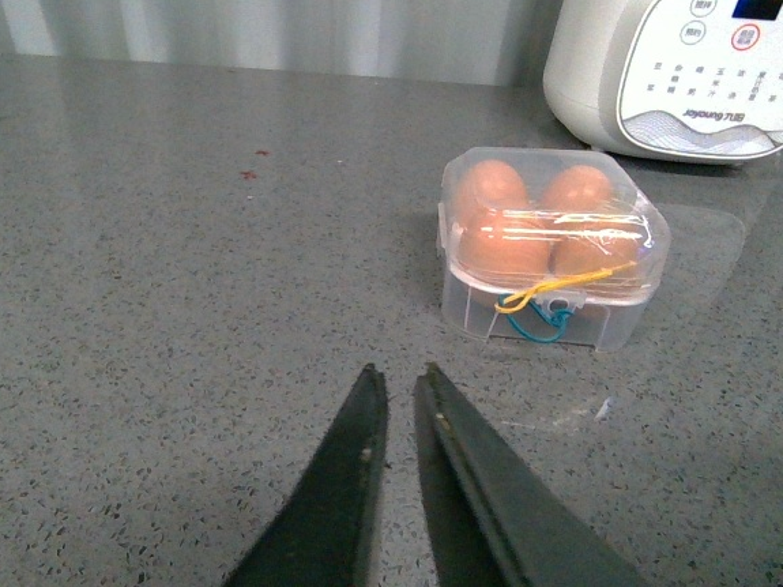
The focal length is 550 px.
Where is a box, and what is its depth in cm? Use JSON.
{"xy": [554, 245], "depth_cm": 24.9}
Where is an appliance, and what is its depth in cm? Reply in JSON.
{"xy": [663, 68], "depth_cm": 41.6}
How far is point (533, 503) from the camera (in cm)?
6.5
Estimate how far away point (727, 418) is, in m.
0.232
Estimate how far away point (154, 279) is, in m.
0.295
